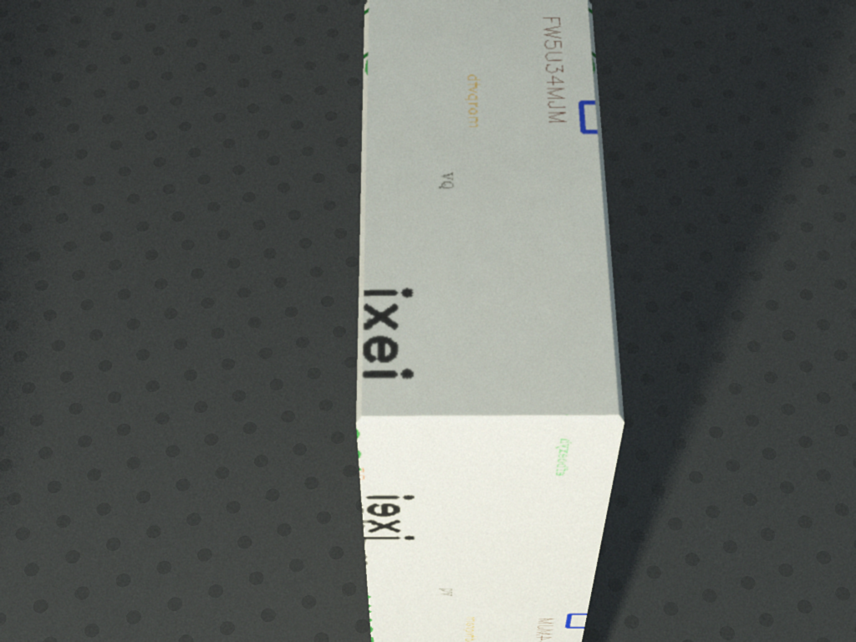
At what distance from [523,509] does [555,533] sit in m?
0.011

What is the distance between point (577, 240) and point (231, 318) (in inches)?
8.20

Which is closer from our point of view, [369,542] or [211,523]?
[369,542]

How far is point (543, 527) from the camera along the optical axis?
0.292 metres

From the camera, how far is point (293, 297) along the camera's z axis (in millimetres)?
476

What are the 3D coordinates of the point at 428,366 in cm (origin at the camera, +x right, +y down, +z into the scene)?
(0.0, 0.7, 26.6)

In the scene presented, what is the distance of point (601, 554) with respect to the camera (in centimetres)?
43.3

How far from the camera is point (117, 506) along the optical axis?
440 mm

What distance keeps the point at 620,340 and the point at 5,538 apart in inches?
6.73

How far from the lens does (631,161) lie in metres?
0.502

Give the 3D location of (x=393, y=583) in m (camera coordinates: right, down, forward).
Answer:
(-0.006, 0.048, 0.311)

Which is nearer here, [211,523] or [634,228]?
[211,523]

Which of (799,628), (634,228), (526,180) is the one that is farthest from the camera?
(634,228)

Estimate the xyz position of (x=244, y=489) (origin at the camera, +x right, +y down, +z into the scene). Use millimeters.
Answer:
(-47, 44, 443)

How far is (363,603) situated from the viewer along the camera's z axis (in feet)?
1.398

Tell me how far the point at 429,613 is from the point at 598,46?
25.3 centimetres

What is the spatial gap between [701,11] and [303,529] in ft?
0.702

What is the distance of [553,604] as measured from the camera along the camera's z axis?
0.319 metres

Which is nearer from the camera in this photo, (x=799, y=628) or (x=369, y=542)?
(x=369, y=542)

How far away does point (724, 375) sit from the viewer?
0.462m

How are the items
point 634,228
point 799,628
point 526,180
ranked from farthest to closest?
1. point 634,228
2. point 799,628
3. point 526,180

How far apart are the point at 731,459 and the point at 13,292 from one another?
0.202m

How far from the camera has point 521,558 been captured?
302 millimetres
